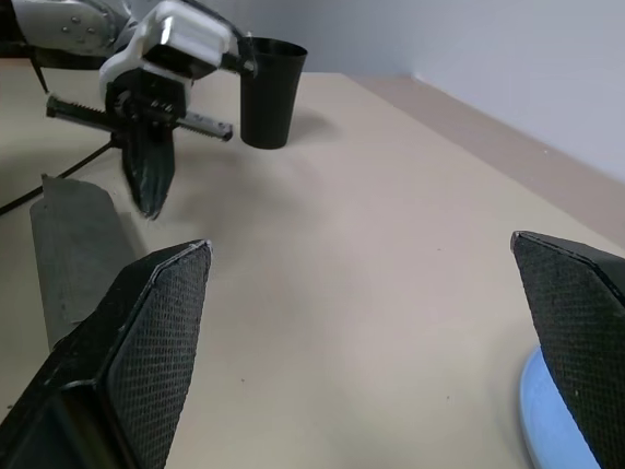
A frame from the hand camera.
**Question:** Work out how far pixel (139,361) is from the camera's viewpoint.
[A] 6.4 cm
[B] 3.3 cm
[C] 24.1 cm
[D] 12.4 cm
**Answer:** [A]

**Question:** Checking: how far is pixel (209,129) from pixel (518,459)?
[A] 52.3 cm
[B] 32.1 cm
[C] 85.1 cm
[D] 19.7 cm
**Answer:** [B]

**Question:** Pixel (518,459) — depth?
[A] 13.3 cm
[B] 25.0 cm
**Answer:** [B]

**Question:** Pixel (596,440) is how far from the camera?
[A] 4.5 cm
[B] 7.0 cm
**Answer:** [B]

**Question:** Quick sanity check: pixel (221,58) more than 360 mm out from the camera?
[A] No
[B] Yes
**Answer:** [A]

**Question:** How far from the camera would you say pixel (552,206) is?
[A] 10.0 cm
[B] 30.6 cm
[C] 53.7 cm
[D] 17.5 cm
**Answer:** [C]

